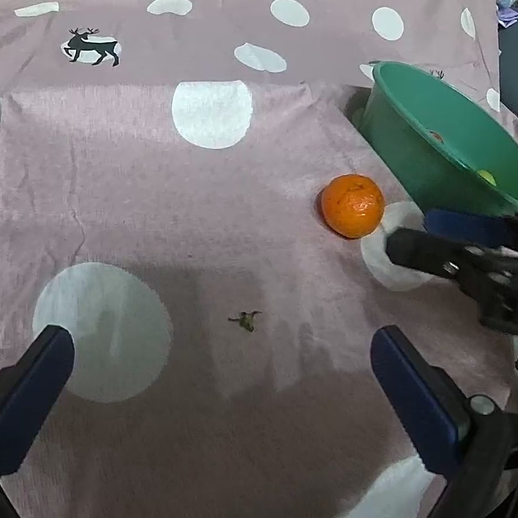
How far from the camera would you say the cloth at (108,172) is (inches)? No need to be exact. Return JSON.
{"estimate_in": 9}
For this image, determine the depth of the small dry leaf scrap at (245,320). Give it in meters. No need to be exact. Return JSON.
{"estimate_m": 0.18}
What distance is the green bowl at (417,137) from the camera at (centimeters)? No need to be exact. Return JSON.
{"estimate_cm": 22}
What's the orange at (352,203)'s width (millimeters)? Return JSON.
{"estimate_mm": 43}
